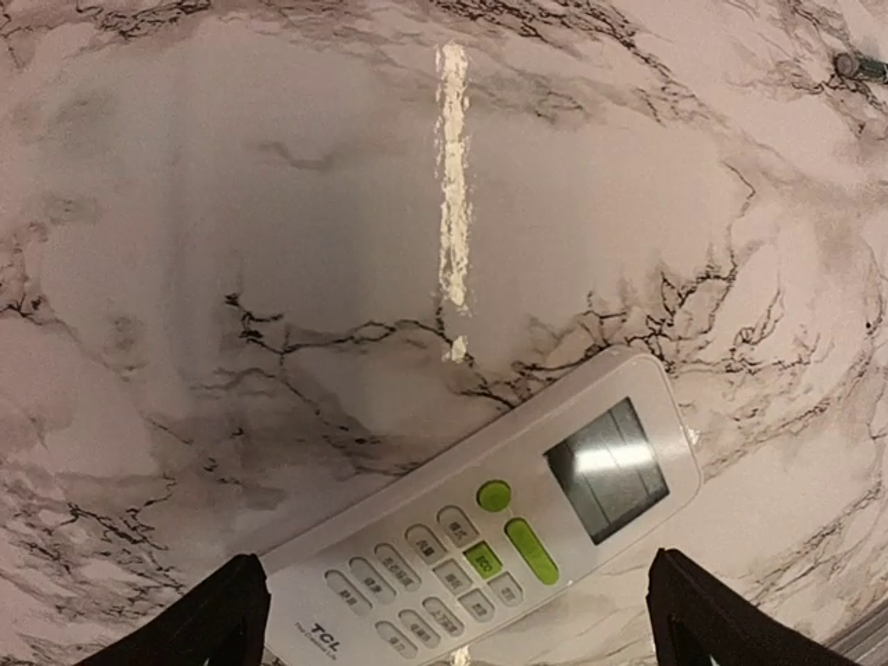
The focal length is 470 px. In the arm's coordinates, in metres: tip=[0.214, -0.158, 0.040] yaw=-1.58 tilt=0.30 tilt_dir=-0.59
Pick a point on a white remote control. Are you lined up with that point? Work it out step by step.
White remote control: pixel (486, 543)
Where the gripper would land: (445, 540)
Error right in the picture: about 0.011 m
Error up in the picture: about -0.003 m
Picture right, in the arm's axes = (cos(yaw), sin(yaw)) = (cos(-1.58), sin(-1.58)) = (-0.009, -1.000)
Picture up, in the arm's axes = (-sin(yaw), cos(yaw)) = (1.000, -0.009)
Move = error right * picture right + error up * picture up = 0.011 * (-0.009, -1.000) + (-0.003) * (1.000, -0.009) = (-0.003, -0.011) m
Target = tip + move = (0.214, -0.158) + (-0.003, -0.011) = (0.211, -0.169) m
Distance to move = sqrt((-0.003)^2 + (-0.011)^2) = 0.011 m
Lined up (within 0.02 m)? 0.011 < 0.02, so yes
